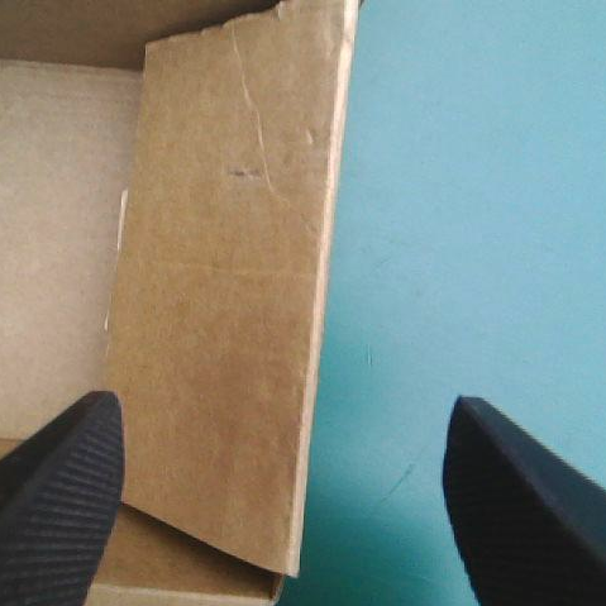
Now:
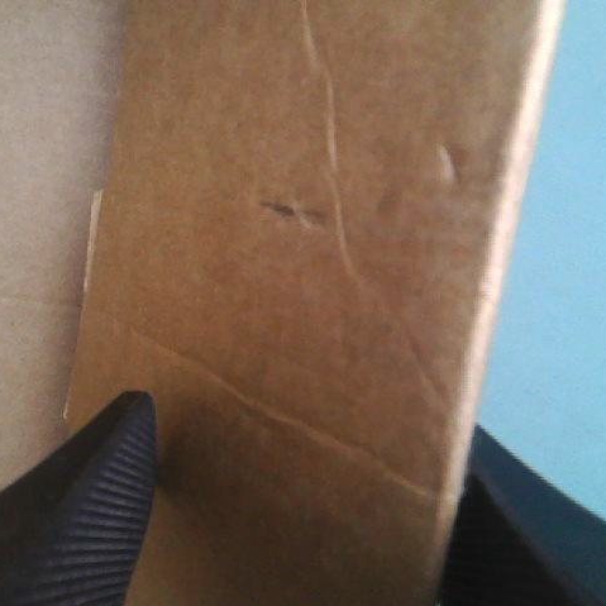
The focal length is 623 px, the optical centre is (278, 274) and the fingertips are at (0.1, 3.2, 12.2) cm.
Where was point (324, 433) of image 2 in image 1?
[265, 270]
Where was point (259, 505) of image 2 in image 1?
[235, 318]
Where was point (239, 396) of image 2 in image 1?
[220, 270]
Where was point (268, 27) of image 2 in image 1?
[226, 90]
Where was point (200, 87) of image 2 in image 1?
[189, 123]
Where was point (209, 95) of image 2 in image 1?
[195, 126]
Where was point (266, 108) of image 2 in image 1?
[227, 128]
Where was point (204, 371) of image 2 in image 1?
[199, 266]
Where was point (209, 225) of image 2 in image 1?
[199, 191]
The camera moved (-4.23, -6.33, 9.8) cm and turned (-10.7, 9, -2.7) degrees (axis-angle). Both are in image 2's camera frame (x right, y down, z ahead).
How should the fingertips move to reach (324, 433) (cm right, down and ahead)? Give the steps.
Match in image 1: (265, 270)
Lens distortion: small
Corrected for the turn = (265, 270) rotated by (10.7, -9, 2.7) degrees = (168, 148)
Disparity in y = 148 - 433 = -285 px
Pixels from centre = 148 - 274 = -126 px
Depth = (focal length * move down - pixels from centre * move ahead) / disparity = (623 * (-6.33) - (-126) * 9.8) / (-285) = (-3943.59 - (-1234.8)) / (-285) = -2708.79 / (-285) = 9.5 cm
Right of the camera = (x - centre x) * depth / focal length = (324 - 278) * 9.5 / 623 = 0.7 cm
Down from the camera = (y - centre y) * depth / focal length = (433 - 274) * 9.5 / 623 = 2.4 cm
Offset = (right, down, depth) - fingertips = (0.7, 2.4, 9.5) - (0.1, 3.2, 12.2) = (0.6, -0.8, -2.7) cm
Would the fingertips close on that exact spot? maybe
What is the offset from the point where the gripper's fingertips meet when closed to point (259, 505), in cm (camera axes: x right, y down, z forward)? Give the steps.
Match in image 1: (235, 318)
Lens distortion: small
Corrected for the turn = (235, 318) rotated by (10.7, -9, 2.7) degrees = (135, 196)
Disparity in y = 196 - 505 = -309 px
Pixels from centre = 196 - 274 = -78 px
Depth = (focal length * move down - pixels from centre * move ahead) / disparity = (623 * (-6.33) - (-78) * 9.8) / (-309) = (-3943.59 - (-764.4)) / (-309) = -3179.19 / (-309) = 10.3 cm
Right of the camera = (x - centre x) * depth / focal length = (259 - 278) * 10.3 / 623 = -0.3 cm
Down from the camera = (y - centre y) * depth / focal length = (505 - 274) * 10.3 / 623 = 3.8 cm
Offset = (right, down, depth) - fingertips = (-0.3, 3.8, 10.3) - (0.1, 3.2, 12.2) = (-0.4, 0.6, -1.9) cm
Would the fingertips close on that exact spot? yes
